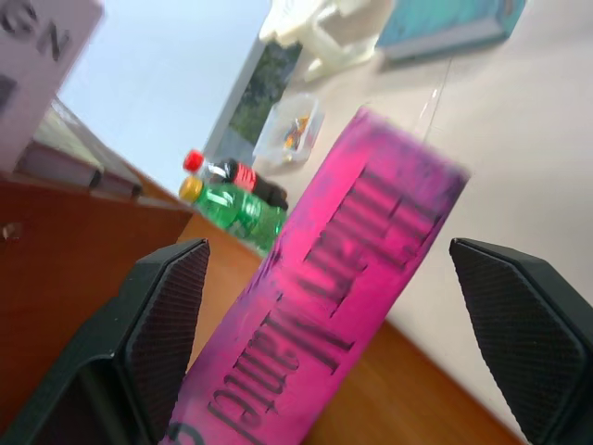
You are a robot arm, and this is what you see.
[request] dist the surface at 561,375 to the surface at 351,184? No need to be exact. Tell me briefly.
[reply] My estimate is 6 cm.
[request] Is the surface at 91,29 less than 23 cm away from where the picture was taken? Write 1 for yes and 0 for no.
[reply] 1
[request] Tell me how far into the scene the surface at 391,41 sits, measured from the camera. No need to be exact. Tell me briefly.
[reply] About 45 cm from the camera.
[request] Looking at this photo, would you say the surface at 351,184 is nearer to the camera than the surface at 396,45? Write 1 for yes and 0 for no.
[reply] 1
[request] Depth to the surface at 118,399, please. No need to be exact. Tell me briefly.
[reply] It's roughly 6 cm from the lens.
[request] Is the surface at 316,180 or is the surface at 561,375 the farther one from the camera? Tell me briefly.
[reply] The surface at 316,180 is further.
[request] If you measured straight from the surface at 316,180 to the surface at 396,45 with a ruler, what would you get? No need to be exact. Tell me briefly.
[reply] It's about 43 cm.
